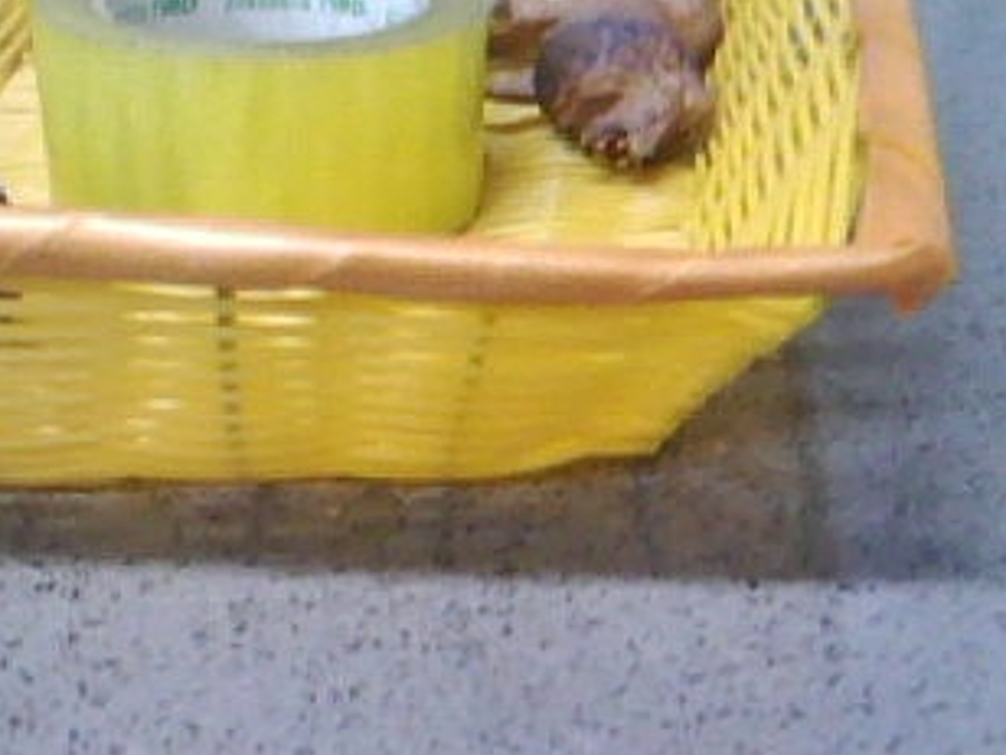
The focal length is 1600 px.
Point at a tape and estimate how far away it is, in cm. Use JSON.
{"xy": [223, 83], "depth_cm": 35.2}
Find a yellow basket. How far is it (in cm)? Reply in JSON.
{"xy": [11, 344], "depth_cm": 26.1}
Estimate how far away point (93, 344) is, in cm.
25.8
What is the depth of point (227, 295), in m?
0.246
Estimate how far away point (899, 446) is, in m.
0.309
